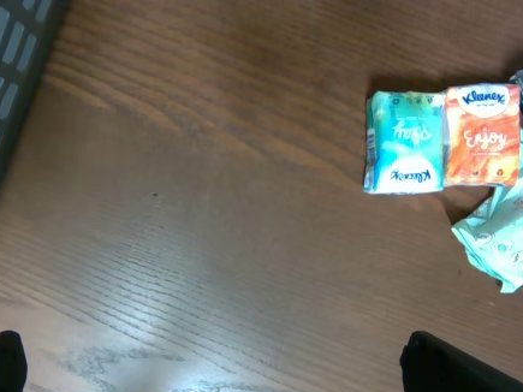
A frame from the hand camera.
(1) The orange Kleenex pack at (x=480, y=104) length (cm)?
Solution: 7.3 centimetres
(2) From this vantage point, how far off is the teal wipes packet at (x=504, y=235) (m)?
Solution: 0.283 metres
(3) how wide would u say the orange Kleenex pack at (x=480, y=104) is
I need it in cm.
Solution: 5.2 centimetres
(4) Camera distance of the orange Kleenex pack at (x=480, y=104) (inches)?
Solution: 11.0 inches
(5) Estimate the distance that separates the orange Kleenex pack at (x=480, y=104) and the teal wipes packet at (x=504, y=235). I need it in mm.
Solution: 97 millimetres
